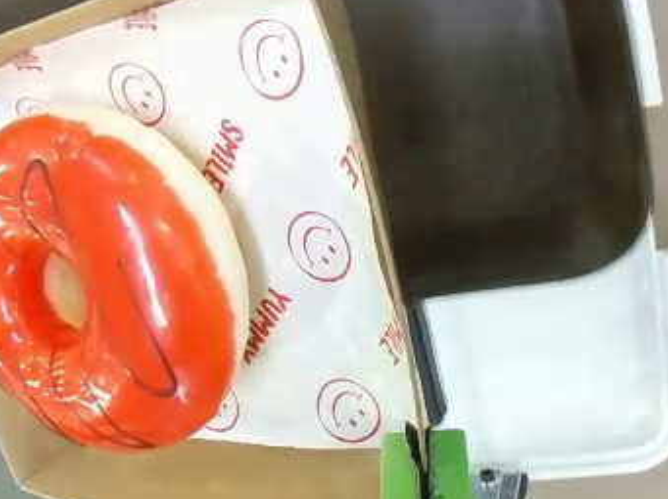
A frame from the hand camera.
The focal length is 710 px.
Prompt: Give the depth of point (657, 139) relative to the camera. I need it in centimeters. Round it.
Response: 44 centimeters

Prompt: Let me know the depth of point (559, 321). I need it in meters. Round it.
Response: 0.47 meters

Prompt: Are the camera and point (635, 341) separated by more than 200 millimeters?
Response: yes

